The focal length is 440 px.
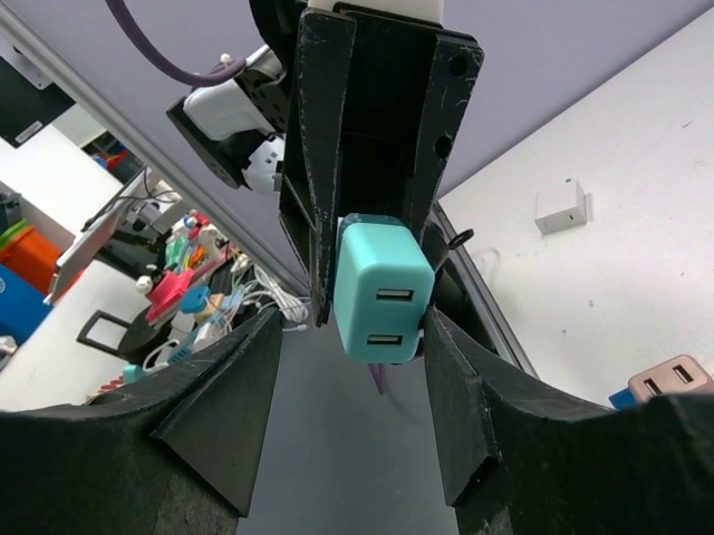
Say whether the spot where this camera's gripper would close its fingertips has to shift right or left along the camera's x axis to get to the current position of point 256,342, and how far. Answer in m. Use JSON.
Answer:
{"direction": "left", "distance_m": 0.024}

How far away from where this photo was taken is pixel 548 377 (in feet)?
1.396

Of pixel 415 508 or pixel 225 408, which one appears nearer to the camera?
pixel 225 408

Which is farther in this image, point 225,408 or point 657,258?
point 657,258

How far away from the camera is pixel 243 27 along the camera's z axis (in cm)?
62.0

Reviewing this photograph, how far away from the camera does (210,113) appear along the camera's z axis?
44.7 cm

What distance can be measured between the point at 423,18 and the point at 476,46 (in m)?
0.026

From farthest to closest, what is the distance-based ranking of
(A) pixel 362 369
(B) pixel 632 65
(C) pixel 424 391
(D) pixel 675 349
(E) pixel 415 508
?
(B) pixel 632 65 > (A) pixel 362 369 > (C) pixel 424 391 > (E) pixel 415 508 > (D) pixel 675 349

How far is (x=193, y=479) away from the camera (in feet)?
0.244

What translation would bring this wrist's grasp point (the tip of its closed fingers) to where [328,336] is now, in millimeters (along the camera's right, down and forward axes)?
(-57, 98, 574)

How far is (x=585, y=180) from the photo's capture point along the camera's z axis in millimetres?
588

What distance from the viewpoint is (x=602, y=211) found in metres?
0.528

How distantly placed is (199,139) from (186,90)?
8.23 inches

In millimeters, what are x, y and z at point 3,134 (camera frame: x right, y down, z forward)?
(-626, -227, 747)

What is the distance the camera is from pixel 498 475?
69 mm

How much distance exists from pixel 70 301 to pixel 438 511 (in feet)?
8.869

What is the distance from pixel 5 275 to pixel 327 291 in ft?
9.368

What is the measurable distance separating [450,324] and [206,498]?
0.075 m

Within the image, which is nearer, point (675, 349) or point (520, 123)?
point (675, 349)

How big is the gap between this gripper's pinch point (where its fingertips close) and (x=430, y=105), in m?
0.096

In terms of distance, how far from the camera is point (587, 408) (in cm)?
6.8

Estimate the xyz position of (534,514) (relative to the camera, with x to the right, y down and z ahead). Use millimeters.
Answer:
(23, 34, 60)

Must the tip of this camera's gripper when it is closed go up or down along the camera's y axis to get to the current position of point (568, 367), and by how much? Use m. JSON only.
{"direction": "down", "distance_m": 0.080}

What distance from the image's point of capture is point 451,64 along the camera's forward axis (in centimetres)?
17.9

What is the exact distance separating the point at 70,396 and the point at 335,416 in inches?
68.87

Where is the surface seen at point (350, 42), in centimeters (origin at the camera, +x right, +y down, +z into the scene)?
(-0.6, -8.7, 16.9)

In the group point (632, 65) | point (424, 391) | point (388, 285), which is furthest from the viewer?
point (632, 65)
